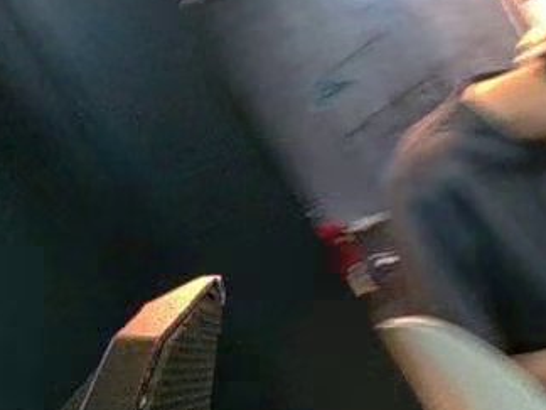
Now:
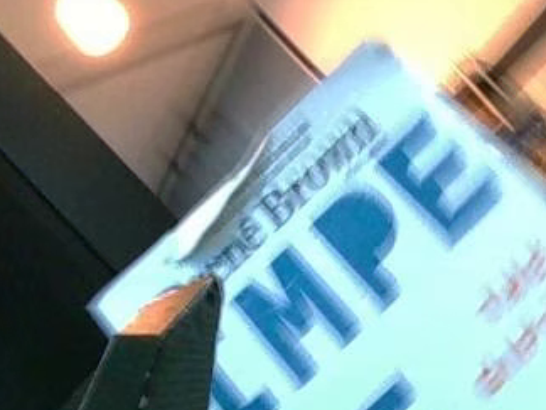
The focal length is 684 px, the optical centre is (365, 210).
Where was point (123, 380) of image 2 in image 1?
on the gripper
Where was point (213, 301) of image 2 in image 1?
on the gripper
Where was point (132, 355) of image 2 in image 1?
on the gripper
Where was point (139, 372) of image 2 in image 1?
on the gripper
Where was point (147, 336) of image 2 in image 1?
on the gripper
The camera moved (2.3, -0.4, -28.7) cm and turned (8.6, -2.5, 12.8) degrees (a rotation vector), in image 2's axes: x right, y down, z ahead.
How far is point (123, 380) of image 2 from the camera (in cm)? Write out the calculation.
In image 1: it moves with the camera, so can't triangulate
Depth by eye ≈ 7.9 cm
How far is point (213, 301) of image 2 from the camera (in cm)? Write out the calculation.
In image 1: it moves with the camera, so can't triangulate
Depth by eye ≈ 11.1 cm
